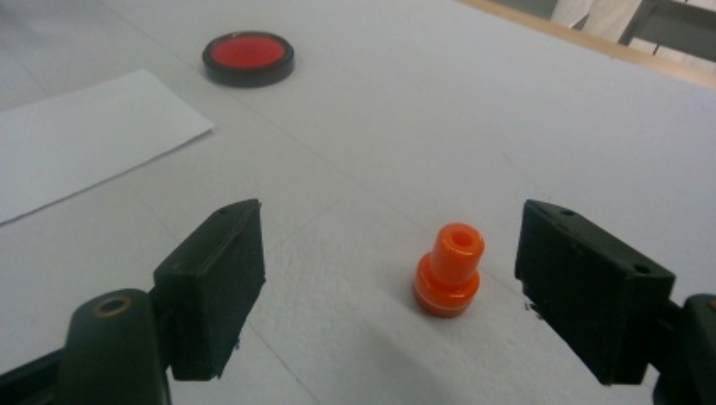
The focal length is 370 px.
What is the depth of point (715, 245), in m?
0.191
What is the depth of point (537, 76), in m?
0.302
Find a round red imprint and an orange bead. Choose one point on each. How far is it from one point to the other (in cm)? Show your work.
Round red imprint: pixel (245, 53), depth ≈ 27.7 cm
Orange bead: pixel (446, 286), depth ≈ 14.5 cm
Offset in the image plane ≈ 19.0 cm
Depth offset = 27.7 - 14.5 = 13.2 cm
Total distance = √(offset in the image plane² + depth offset²) = √(19.0² + 13.2²) = 23.1 cm
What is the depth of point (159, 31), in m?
0.324
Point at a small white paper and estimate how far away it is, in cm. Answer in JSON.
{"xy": [78, 137], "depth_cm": 21.8}
